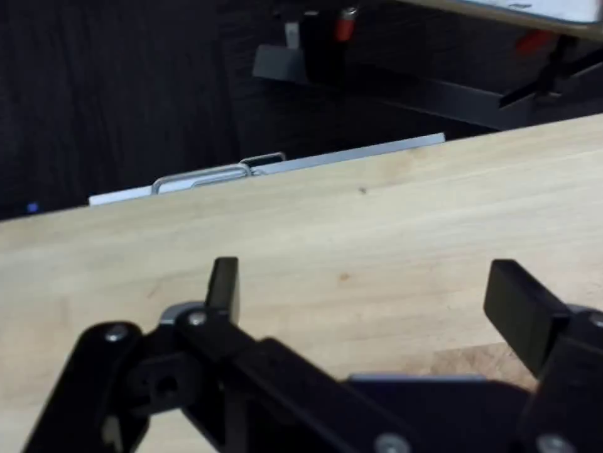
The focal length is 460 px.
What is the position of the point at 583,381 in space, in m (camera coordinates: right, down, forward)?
(0.053, 0.029, 0.089)

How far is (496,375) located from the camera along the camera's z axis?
13.70 inches

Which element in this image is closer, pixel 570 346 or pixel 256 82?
pixel 570 346

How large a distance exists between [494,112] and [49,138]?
119.7 cm

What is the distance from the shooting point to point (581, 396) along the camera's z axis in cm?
8.5

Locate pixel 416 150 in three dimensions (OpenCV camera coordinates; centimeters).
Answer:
(8.4, -5.6, 34.3)

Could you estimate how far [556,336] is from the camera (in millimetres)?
125

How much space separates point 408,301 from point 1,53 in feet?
4.630

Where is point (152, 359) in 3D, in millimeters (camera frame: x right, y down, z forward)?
(-35, 31, 107)

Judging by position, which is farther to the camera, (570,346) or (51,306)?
(51,306)

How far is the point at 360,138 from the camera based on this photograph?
4.005ft

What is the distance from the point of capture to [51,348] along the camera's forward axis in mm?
362

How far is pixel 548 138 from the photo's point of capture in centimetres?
33.9

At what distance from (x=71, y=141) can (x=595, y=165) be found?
1.270 m

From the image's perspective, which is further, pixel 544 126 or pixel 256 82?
pixel 256 82

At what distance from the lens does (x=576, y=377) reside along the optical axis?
3.56 inches

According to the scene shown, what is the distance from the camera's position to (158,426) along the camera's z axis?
36.1 cm

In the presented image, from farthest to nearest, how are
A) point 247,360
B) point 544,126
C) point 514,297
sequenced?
point 544,126 → point 514,297 → point 247,360

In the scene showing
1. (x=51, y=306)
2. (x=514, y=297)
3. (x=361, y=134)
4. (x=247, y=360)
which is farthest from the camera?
(x=361, y=134)

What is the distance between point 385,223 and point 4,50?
4.515ft

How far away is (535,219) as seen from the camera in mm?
341

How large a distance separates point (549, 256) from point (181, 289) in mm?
273

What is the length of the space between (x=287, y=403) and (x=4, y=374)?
384 mm
